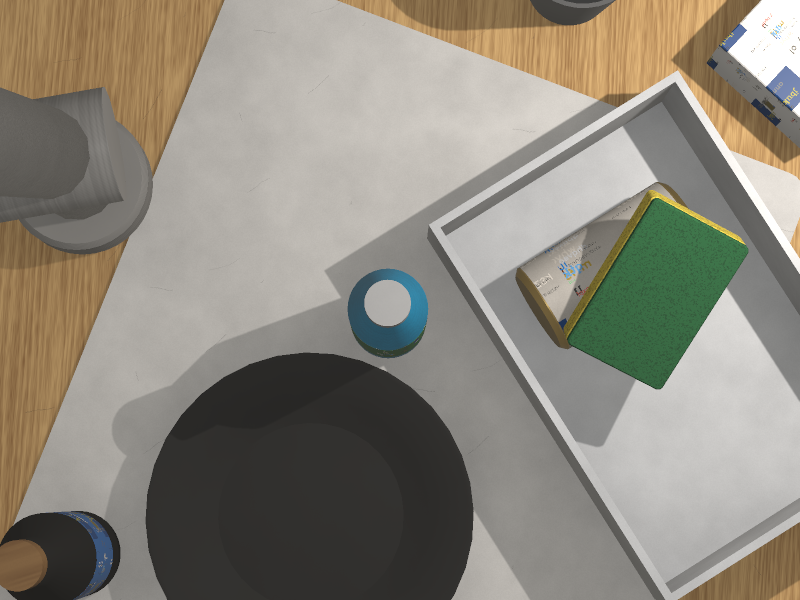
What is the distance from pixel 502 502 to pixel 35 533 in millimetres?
344

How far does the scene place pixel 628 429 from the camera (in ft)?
4.73

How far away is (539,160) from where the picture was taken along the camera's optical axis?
1.39 meters

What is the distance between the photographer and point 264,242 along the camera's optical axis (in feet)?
4.78

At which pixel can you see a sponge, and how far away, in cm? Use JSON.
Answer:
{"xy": [655, 290], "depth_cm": 135.5}

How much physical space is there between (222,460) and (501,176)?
0.28 metres

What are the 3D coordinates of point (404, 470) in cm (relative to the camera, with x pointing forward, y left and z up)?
(143.4, -0.3, -11.9)

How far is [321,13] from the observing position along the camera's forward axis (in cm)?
147.1

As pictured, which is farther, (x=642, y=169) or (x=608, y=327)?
(x=642, y=169)

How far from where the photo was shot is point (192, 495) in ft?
4.68

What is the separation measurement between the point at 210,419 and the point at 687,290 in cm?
34.2

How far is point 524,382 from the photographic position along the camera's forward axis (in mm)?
1397

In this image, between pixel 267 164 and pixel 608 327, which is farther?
pixel 267 164

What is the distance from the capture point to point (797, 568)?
56.58 inches

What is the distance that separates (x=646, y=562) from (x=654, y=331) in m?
0.15

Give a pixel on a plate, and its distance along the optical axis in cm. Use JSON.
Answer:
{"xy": [309, 489], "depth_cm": 143.5}

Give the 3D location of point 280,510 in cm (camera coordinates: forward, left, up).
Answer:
(143.4, 8.4, -14.8)

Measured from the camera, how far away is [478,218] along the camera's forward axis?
145.4 cm
